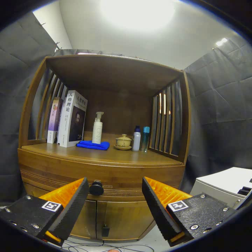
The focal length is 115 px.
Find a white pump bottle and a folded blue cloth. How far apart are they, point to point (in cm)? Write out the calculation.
White pump bottle: pixel (97, 127), depth: about 54.0 cm
Folded blue cloth: pixel (93, 145), depth: about 48.7 cm
Offset in the image plane: about 8.7 cm
Depth offset = 54.0 - 48.7 = 5.3 cm
Total distance = sqrt(offset in the image plane^2 + depth offset^2) = sqrt(8.7^2 + 5.3^2) = 10.2 cm
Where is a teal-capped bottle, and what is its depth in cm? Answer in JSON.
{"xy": [145, 139], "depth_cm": 56.6}
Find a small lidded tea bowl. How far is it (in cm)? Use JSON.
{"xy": [123, 141], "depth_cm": 53.2}
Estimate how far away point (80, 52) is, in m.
1.179
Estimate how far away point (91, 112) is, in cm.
64.4
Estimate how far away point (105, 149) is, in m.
0.482
